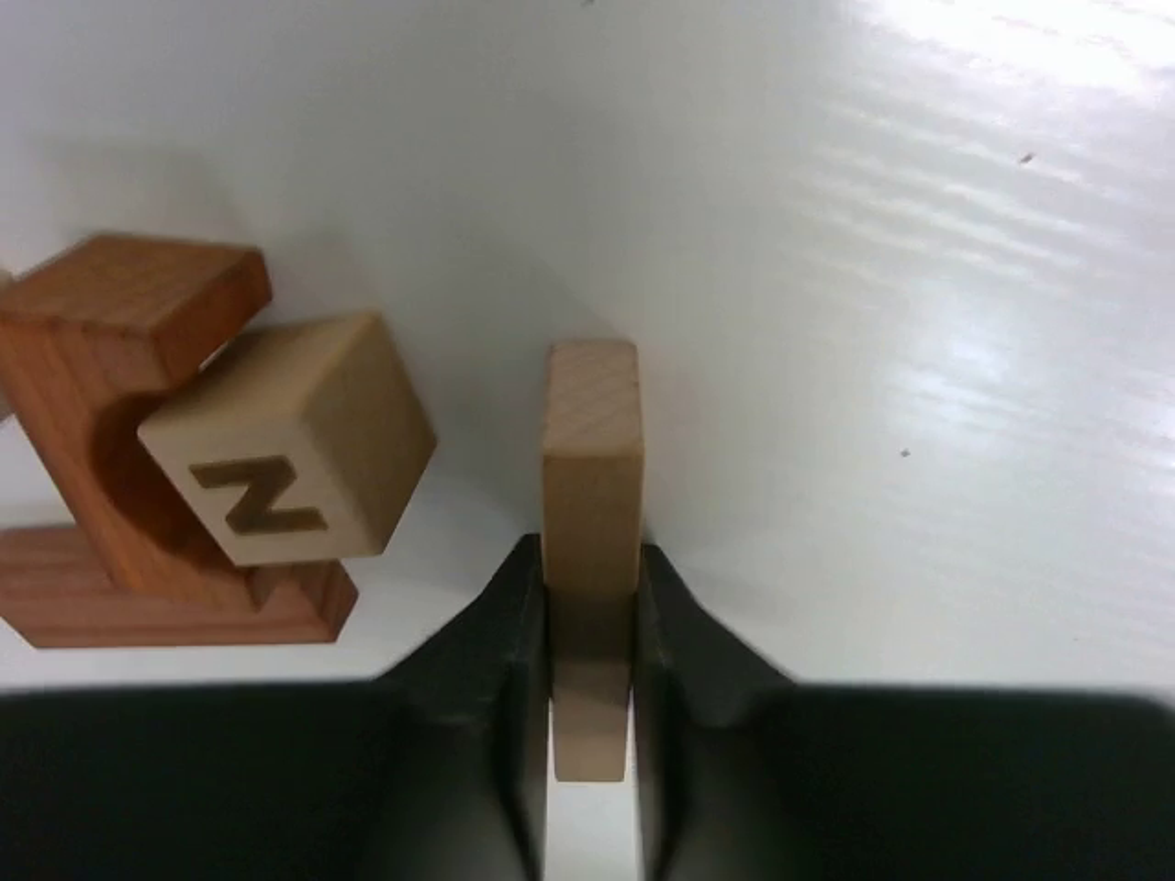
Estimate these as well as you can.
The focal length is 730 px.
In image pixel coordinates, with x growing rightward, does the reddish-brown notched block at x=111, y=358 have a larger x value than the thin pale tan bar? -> no
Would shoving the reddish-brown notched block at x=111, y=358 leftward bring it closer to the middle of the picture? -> no
